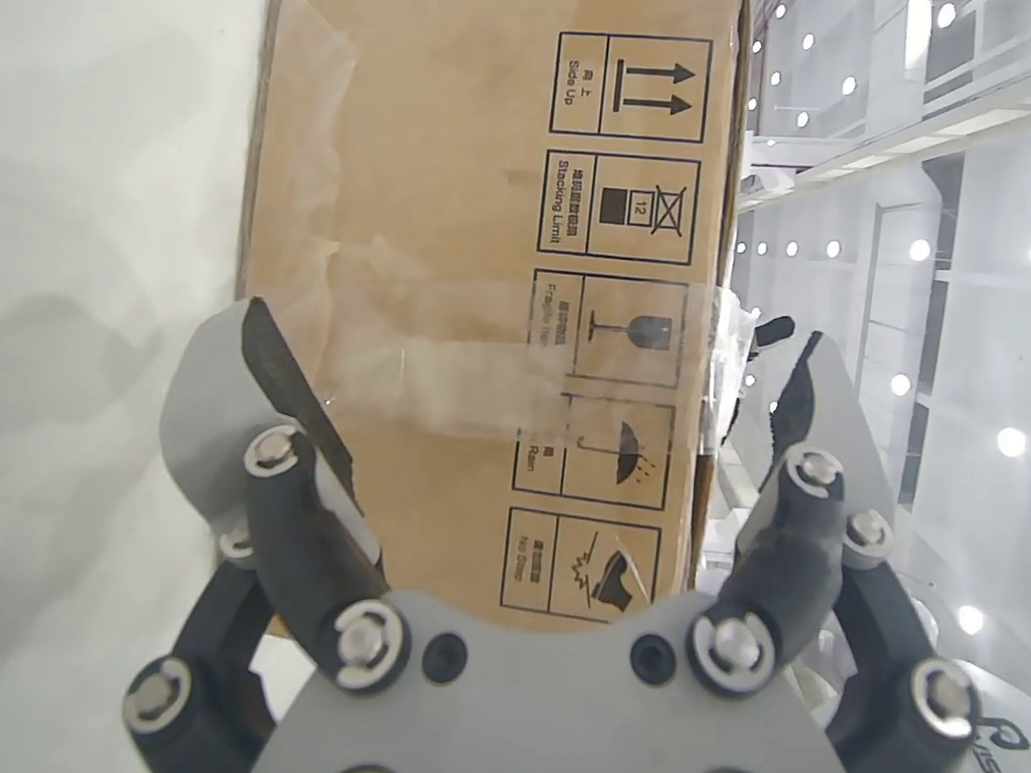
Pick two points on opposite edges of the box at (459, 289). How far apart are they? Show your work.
Actual size ≈ 15.2 cm
Endpoints: (242, 270), (712, 312)
Size in the image = √((712 − 242)² + (312 − 270)²) = 472 px
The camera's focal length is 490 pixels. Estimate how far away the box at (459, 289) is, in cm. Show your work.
Distance = focal length × actual size ÷ size in the image = 490 × 15.2 ÷ 472 = 15.8 cm
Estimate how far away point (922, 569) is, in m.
4.448
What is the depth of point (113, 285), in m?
0.115
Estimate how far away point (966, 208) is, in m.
4.232
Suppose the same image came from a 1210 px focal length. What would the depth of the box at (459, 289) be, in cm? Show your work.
Distance = focal length × actual size ÷ size in the image = 1210 × 15.2 ÷ 472 = 39.0 cm
